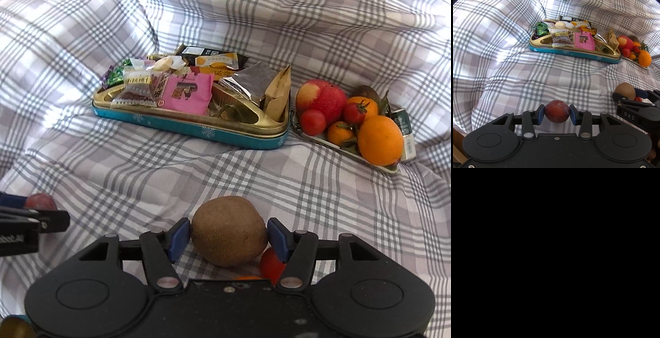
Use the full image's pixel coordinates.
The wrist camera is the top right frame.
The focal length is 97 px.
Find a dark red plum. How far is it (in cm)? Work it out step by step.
Position in the image: (556, 111)
Opposite edges: (548, 103), (566, 120)
Size in pixels = sqrt((566 - 548)^2 + (120 - 103)^2) = 25 px
Physical size ≈ 3.6 cm
Depth = focal length * physical size / size in pixels = 97 * 3.6 / 25 = 14.0 cm
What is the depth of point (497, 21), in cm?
17.4
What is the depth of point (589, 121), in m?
0.08
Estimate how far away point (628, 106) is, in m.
0.12
